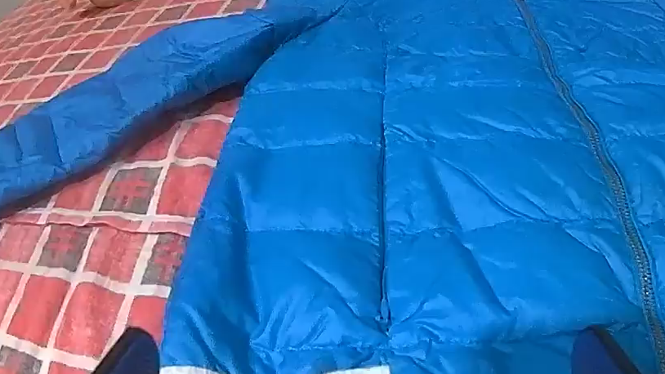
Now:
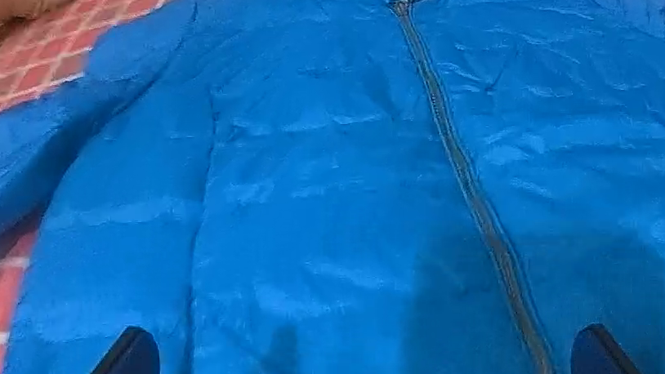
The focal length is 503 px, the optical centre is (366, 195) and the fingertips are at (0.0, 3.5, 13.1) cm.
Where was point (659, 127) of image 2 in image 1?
out of view
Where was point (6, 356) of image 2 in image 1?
[207, 171]
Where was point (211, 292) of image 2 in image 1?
[398, 125]
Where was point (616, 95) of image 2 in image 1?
out of view
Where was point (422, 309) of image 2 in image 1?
[539, 145]
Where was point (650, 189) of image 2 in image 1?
out of view
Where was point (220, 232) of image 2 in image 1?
[400, 98]
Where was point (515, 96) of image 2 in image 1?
[599, 55]
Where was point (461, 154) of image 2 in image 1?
[560, 79]
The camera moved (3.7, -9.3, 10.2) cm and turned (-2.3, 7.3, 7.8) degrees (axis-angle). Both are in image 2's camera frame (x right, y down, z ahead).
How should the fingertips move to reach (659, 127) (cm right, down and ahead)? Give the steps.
In image 1: out of view, so can't triangulate
Estimated depth ≈ 23.5 cm
Right of the camera ≈ 15.7 cm
Down from the camera ≈ -3.6 cm
Offset = (right, down, depth) - fingertips = (15.7, -3.6, 23.5) - (0.0, 3.5, 13.1) = (15.7, -7.1, 10.4) cm
Between the fingers? no
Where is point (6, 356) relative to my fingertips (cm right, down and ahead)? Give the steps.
In image 1: (207, 171)
Lens distortion: too large to triangulate
Estimated depth ≈ 17.6 cm
Right of the camera ≈ -16.3 cm
Down from the camera ≈ 7.3 cm
Offset = (right, down, depth) - fingertips = (-16.3, 7.3, 17.6) - (0.0, 3.5, 13.1) = (-16.3, 3.8, 4.5) cm
Between the fingers? no
